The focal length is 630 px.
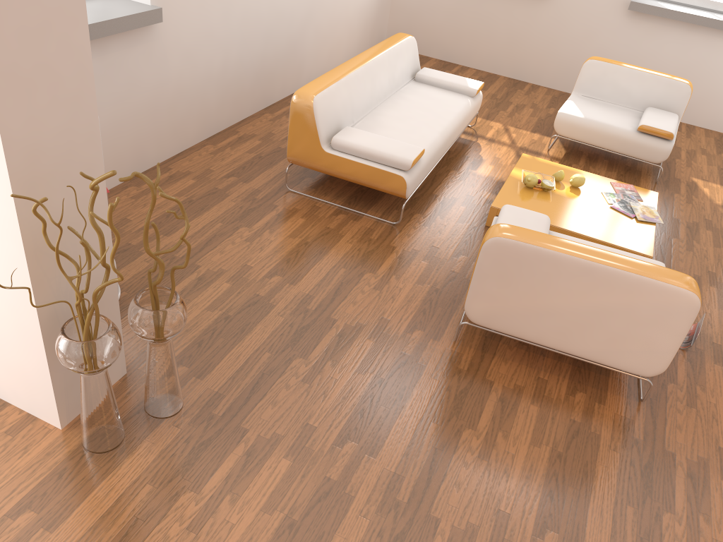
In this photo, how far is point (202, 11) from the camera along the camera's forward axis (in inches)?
159

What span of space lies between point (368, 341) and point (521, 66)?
4872mm

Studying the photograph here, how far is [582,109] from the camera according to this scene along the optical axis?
16.9 feet

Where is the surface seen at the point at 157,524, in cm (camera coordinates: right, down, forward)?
(-68, 84, 208)

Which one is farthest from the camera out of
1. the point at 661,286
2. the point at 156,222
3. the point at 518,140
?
the point at 518,140

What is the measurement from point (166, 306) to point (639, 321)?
1.91 m

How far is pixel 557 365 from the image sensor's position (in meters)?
3.01

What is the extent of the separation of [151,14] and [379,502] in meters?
2.89

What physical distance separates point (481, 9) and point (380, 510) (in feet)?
19.2

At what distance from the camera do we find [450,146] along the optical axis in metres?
4.60

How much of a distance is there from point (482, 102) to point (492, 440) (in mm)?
4242

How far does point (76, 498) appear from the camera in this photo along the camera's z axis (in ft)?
6.95

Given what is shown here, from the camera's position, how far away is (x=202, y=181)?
4.04 m

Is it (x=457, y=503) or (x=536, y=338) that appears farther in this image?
(x=536, y=338)

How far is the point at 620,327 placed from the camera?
8.77 feet

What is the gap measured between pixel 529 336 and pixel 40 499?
204cm

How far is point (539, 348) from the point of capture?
310cm

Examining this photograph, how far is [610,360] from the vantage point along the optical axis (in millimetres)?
2776

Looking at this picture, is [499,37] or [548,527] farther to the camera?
[499,37]

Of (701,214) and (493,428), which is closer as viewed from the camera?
(493,428)

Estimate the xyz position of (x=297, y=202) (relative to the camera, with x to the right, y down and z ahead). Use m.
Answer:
(-0.41, -0.43, 3.98)

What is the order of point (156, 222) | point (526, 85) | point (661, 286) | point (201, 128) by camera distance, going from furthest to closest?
point (526, 85), point (201, 128), point (156, 222), point (661, 286)

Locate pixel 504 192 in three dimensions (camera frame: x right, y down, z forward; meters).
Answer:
(0.95, -0.52, 4.15)
